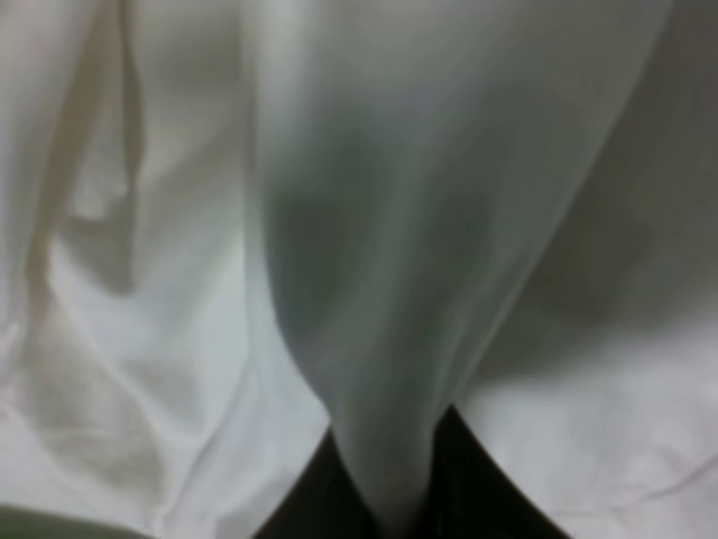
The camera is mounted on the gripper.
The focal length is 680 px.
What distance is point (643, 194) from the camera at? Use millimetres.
Depth: 118 millimetres.

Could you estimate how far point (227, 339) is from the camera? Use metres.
0.147 metres, roughly.

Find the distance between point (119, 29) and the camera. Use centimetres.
11.7 centimetres or so.

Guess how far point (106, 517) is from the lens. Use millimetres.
I'd estimate 181 millimetres.

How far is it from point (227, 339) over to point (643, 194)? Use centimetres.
Looks like 8.7 centimetres.

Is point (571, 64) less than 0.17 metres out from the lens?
Yep

